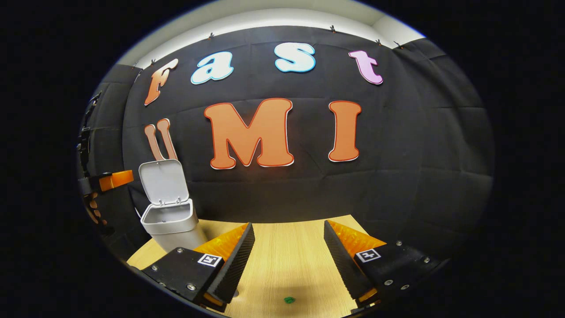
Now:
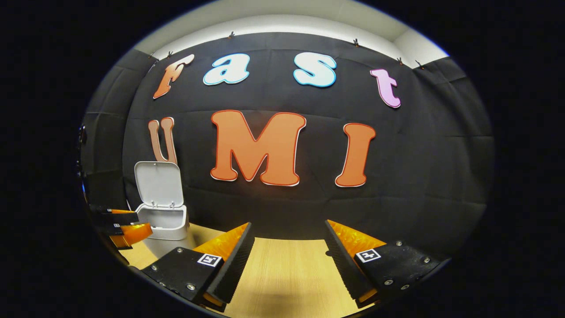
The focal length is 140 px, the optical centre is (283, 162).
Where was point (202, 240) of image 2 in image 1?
[210, 232]
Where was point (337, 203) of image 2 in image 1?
[334, 179]
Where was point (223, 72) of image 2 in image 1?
[209, 71]
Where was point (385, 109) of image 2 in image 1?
[368, 86]
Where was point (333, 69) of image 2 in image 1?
[312, 54]
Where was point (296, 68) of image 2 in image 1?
[277, 58]
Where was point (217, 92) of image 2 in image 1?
[206, 89]
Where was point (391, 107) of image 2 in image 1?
[373, 84]
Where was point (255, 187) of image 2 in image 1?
[254, 171]
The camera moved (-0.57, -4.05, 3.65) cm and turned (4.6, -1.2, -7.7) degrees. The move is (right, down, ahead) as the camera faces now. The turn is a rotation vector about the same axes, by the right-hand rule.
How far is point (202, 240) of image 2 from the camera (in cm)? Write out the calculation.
In image 1: (210, 232)
Lens distortion: too large to triangulate
Depth by eye ≈ 52.8 cm
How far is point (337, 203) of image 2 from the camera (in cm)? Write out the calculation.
In image 1: (334, 179)
Lens distortion: too large to triangulate
Depth by eye ≈ 58.1 cm
